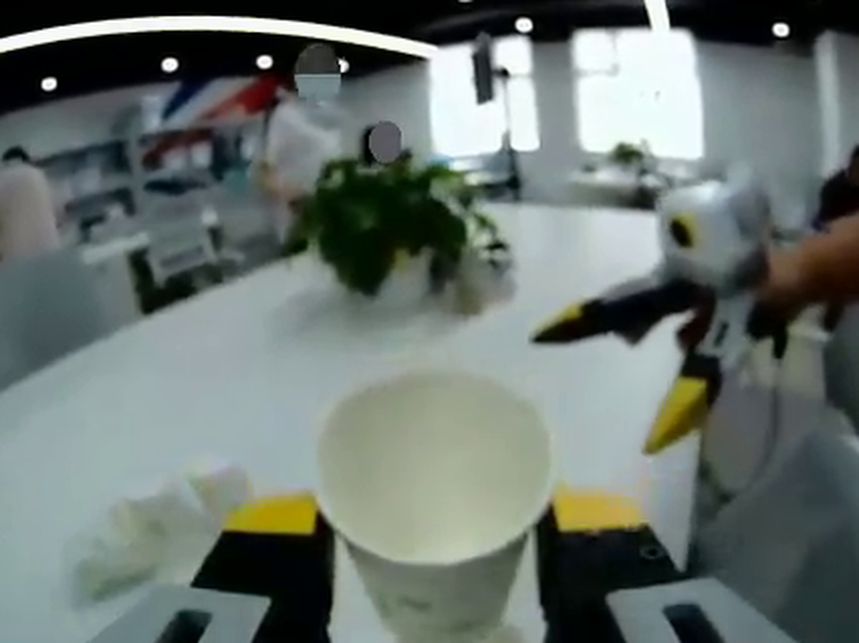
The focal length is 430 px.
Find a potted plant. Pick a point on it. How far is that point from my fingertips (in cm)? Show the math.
Where the fingertips would meet: at (413, 475), depth ≈ 12.4 cm
Potted plant: at (404, 218), depth ≈ 70.8 cm
Forward = object depth - fingertip depth = 70.8 - 12.4 = 58.4 cm
Right of the fingertips ≈ -2.6 cm
Down from the fingertips ≈ -20.4 cm
Straight-line distance = √(forward² + right² + down²) = √(58.4² + (-2.6)² + (-20.4)²) = 61.9 cm
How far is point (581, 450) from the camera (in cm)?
42.2
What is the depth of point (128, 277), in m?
2.274
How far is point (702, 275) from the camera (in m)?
0.250
